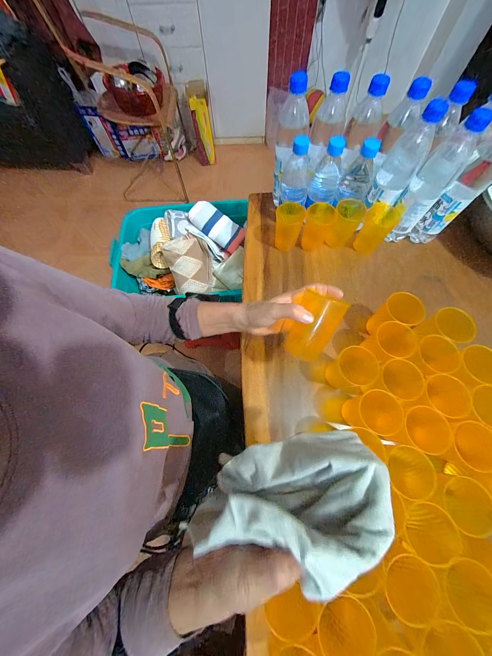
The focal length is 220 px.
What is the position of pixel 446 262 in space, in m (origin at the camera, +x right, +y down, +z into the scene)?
(0.465, -0.153, 0.520)

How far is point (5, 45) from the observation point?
1.29 m

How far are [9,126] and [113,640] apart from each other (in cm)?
283.5

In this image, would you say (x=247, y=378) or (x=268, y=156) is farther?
(x=268, y=156)

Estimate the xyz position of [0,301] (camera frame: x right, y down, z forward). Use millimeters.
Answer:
(-205, -22, 187)

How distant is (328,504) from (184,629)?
0.19 m

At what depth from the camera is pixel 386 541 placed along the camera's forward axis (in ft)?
0.51

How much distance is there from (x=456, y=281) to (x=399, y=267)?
119 millimetres

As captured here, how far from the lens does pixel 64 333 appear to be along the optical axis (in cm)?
22.2

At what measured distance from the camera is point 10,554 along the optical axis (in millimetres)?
159

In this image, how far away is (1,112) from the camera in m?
1.56

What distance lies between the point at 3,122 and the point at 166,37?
135.5 cm

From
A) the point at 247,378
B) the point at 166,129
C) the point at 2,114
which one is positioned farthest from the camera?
the point at 2,114

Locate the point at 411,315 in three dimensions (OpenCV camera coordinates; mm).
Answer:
(282, -21, 381)

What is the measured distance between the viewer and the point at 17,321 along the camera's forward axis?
19.4 centimetres

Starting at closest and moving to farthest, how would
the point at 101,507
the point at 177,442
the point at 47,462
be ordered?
the point at 47,462
the point at 101,507
the point at 177,442

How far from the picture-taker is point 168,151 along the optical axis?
1619 millimetres

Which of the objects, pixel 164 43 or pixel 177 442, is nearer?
pixel 177 442

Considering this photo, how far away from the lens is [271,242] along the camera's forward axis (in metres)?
0.54

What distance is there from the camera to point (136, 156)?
1.75 metres

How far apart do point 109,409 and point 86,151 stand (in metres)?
2.53

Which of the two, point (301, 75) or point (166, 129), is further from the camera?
point (166, 129)

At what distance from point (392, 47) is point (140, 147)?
1974mm
